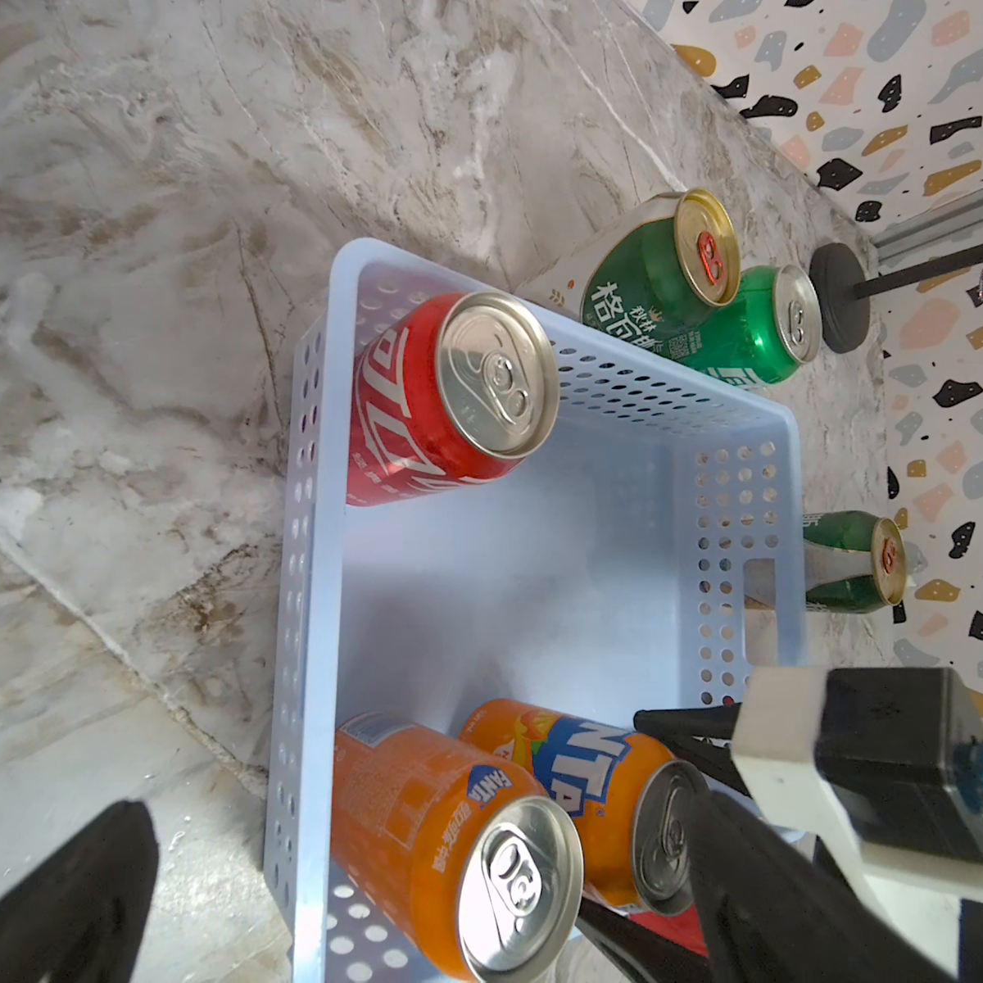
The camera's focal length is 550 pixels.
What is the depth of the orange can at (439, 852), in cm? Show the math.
Real span ≈ 6.5 cm
Edge pixels: (381, 909), (523, 772)
Span in pixels = √((523 − 381)² + (909 − 772)²) = 197 px
Distance = focal length × real span / span in pixels = 550 × 6.5 / 197 = 18.1 cm
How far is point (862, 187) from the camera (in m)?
0.64
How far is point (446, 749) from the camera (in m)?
0.21
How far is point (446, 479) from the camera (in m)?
0.20
